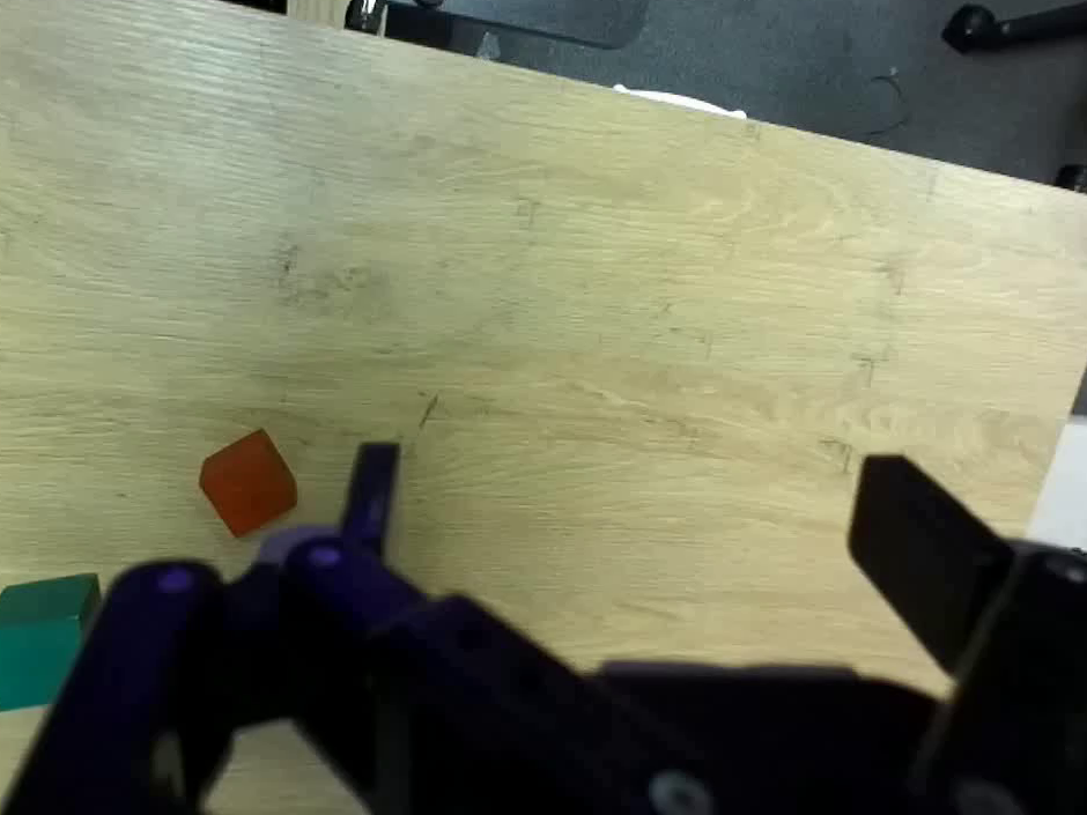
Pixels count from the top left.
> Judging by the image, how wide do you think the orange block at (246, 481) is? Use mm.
My estimate is 47 millimetres.
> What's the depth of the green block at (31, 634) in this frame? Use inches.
Its depth is about 17.9 inches.
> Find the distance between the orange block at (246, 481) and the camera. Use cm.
It's about 49.7 centimetres away.
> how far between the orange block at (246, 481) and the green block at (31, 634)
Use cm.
I'd say 13.7 centimetres.
